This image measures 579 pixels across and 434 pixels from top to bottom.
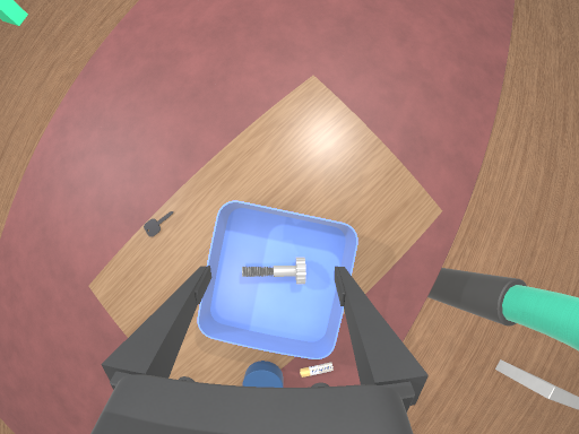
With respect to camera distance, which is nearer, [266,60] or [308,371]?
[308,371]

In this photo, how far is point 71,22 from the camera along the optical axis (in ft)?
4.45

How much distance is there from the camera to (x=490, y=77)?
0.47 m

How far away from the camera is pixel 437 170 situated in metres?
0.45

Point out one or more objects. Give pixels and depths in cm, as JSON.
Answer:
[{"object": "bolt", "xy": [279, 270], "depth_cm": 40.1}, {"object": "key", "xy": [155, 225], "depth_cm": 42.7}, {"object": "battery", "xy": [316, 370], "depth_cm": 40.7}, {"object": "cylinder", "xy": [264, 375], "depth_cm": 38.1}, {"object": "bin", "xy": [275, 300], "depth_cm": 42.4}]

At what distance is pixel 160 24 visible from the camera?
46.2 cm

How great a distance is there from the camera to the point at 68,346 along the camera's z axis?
40.8 centimetres

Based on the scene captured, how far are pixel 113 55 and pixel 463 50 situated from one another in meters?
0.71

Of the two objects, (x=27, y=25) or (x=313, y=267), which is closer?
(x=313, y=267)

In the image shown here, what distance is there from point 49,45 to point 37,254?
6.509ft

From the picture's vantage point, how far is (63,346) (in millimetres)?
407

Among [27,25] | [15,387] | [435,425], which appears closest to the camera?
[15,387]

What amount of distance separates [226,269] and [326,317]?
0.17 metres

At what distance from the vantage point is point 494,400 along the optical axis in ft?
4.04

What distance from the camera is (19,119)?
4.236 feet

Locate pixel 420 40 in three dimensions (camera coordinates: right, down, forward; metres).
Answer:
(0.258, -0.350, 0.472)

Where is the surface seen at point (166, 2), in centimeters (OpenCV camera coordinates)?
(-25.6, -44.8, 46.7)

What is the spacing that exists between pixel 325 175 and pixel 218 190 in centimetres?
16.3
